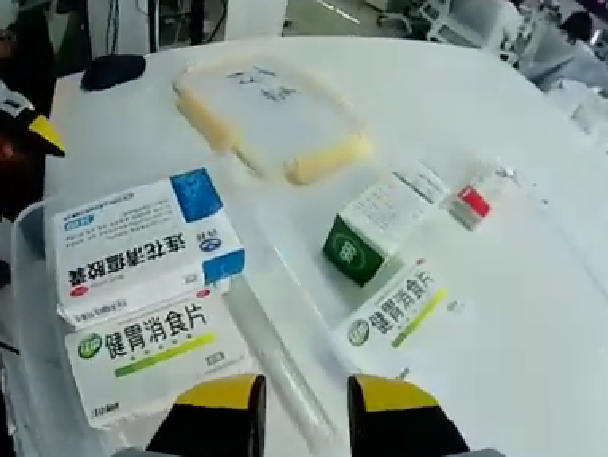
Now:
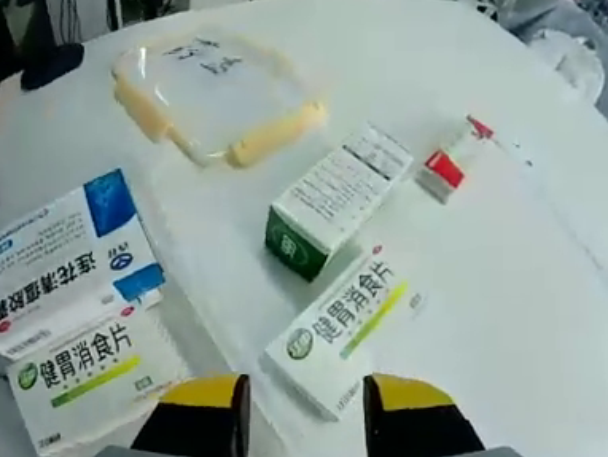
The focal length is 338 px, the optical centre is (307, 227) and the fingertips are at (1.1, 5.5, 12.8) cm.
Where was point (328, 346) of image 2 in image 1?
[382, 336]
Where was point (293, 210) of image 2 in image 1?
[357, 220]
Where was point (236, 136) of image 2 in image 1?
[292, 156]
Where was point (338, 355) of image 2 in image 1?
[390, 345]
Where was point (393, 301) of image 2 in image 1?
[434, 304]
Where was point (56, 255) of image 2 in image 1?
[143, 233]
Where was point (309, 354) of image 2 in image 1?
[366, 342]
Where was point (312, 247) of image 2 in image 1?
[373, 251]
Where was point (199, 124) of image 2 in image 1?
[260, 142]
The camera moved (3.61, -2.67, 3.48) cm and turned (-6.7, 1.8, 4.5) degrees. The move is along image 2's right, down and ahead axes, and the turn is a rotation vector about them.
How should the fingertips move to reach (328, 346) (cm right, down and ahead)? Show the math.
In image 1: (382, 336)
Lens distortion: small
Without the rotation = (382, 336) rotated by (6.7, -1.8, -4.5) degrees = (375, 288)
Disparity in y = 288 − 346 = -58 px
Pixels from centre = 288 − 227 = 61 px
Depth = (focal length × move down − pixels from centre × move ahead) ÷ disparity = (338 × (-2.67) − 61 × 3.48) ÷ (-58) = (-902.46 − 212.28) ÷ (-58) = -1114.74 ÷ (-58) = 19.2 cm
Right of the camera ≈ 1.3 cm
Down from the camera ≈ 7.0 cm
From the fingertips = (right, down, depth) − fingertips = (1.3, 7.0, 19.2) − (1.1, 5.5, 12.8) = (0.2, 1.5, 6.4) cm
Is that point where the fingertips would close? no
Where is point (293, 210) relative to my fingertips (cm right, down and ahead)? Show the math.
In image 1: (357, 220)
Lens distortion: small
Without the rotation = (357, 220) rotated by (6.7, -1.8, -4.5) degrees = (344, 177)
Disparity in x = 344 − 293 = 51 px
Pixels from centre = 344 − 307 = 37 px
Depth = (focal length × move right − pixels from centre × move ahead) ÷ disparity = (338 × 3.61 − 37 × 3.48) ÷ 51 = (1220.18 − 128.76) ÷ 51 = 1091.42 ÷ 51 = 21.4 cm
Right of the camera = (x − centre x) × depth ÷ focal length = (293 − 307) × 21.4 ÷ 338 = -0.9 cm
Down from the camera = (y − centre y) × depth ÷ focal length = (210 − 227) × 21.4 ÷ 338 = -1.1 cm
From the fingertips = (right, down, depth) − fingertips = (-0.9, -1.1, 21.4) − (1.1, 5.5, 12.8) = (-2.0, -6.6, 8.6) cm
Is that point where the fingertips would close? no
